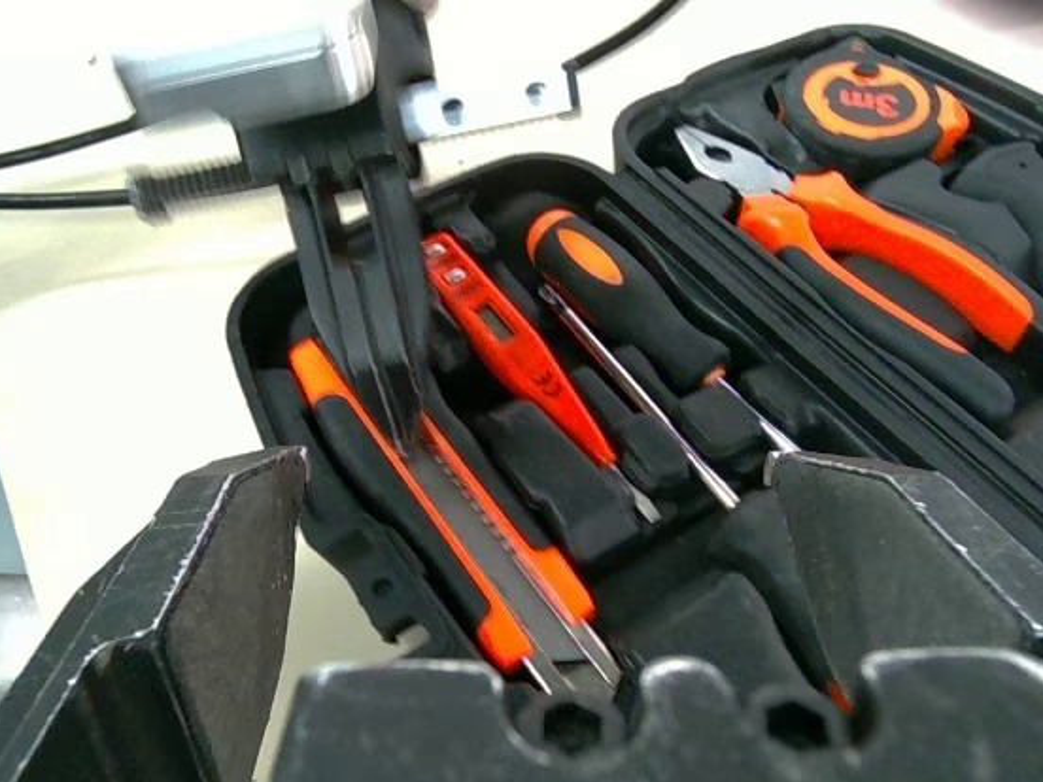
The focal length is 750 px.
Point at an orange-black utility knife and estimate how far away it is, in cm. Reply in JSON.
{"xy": [463, 569], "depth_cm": 18.8}
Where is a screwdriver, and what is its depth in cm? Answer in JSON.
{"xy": [622, 305], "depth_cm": 23.0}
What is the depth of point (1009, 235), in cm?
23.4
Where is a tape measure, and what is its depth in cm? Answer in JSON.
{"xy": [858, 97], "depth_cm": 27.5}
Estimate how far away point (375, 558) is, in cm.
18.8
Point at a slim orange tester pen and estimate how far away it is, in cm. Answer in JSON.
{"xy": [499, 348], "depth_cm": 22.8}
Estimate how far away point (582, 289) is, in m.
0.237
